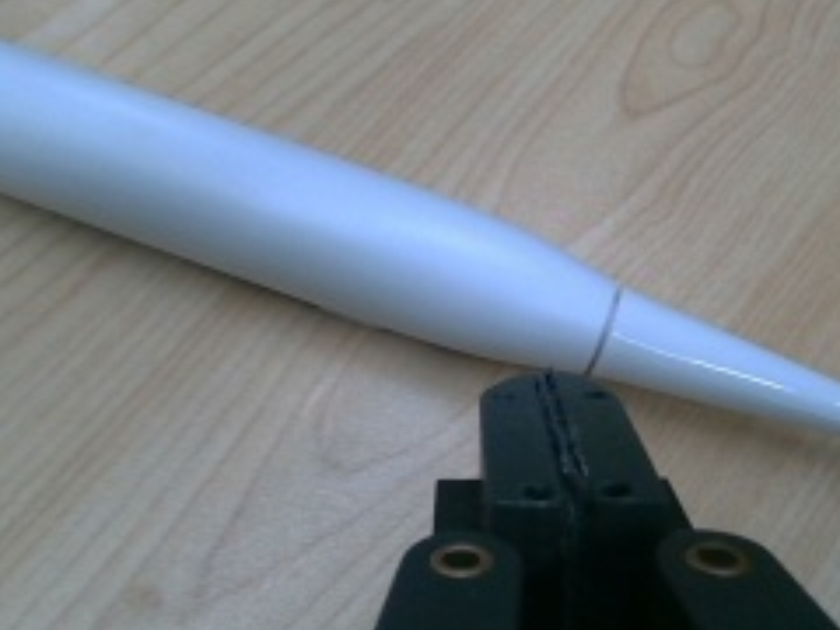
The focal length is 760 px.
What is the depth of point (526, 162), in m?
0.154
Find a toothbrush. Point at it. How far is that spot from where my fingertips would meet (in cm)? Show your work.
Where the fingertips would meet: pixel (527, 446), depth ≈ 11.4 cm
Toothbrush: pixel (246, 215), depth ≈ 12.4 cm
Forward = object depth - fingertip depth = 12.4 - 11.4 = 1.0 cm
Right of the fingertips ≈ -4.5 cm
Down from the fingertips ≈ -3.7 cm
Straight-line distance = √(forward² + right² + down²) = √(1.0² + (-4.5)² + (-3.7)²) = 5.9 cm
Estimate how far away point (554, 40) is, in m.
0.168
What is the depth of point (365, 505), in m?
0.125
